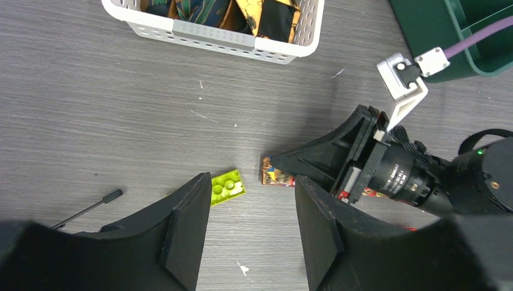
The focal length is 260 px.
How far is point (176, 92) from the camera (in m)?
0.326
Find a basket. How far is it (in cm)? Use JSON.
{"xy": [152, 26], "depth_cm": 24.4}
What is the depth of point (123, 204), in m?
0.317
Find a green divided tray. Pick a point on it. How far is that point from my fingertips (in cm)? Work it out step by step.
Where the fingertips would meet: pixel (250, 178), depth: about 14.9 cm
Green divided tray: pixel (228, 189), depth: about 32.7 cm
Forward = object depth - fingertip depth = 32.7 - 14.9 = 17.8 cm
Right of the fingertips: about -3.1 cm
Down from the fingertips: about 3.6 cm
Straight-line distance = sqrt(forward^2 + right^2 + down^2) = sqrt(17.8^2 + (-3.1)^2 + 3.6^2) = 18.4 cm
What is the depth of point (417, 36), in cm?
35.1
